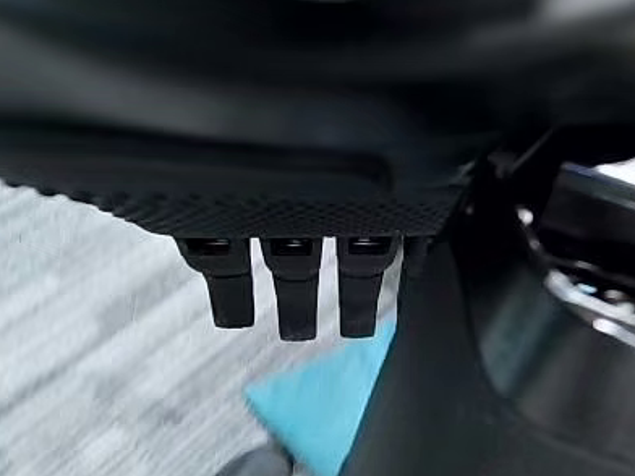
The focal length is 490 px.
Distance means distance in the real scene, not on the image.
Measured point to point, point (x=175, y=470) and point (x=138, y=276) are 0.245 m apart.
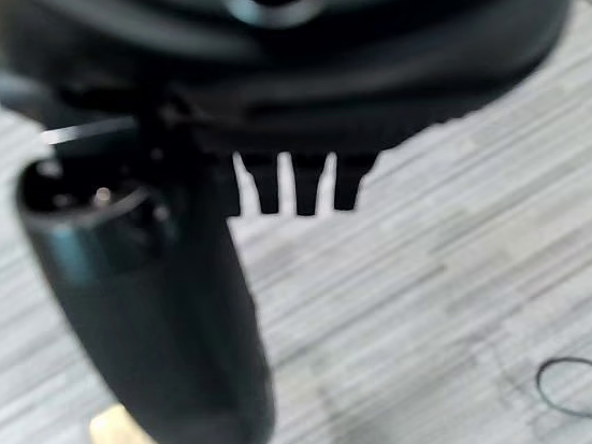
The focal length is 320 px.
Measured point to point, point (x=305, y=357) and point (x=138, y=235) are 0.628 m apart.
